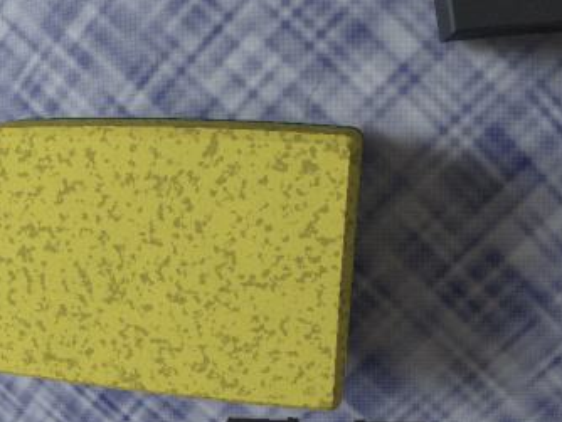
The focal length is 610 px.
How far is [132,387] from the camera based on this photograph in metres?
0.142

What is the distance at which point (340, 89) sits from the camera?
0.152m

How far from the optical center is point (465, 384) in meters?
0.163

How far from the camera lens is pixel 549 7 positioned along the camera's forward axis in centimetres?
11.3

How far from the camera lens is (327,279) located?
0.129 meters

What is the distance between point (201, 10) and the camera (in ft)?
0.503

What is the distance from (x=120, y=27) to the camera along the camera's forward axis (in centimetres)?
15.7

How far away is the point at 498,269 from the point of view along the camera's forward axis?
155 millimetres

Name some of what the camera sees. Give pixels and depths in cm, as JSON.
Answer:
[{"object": "sponge", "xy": [164, 254], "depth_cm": 13.3}]
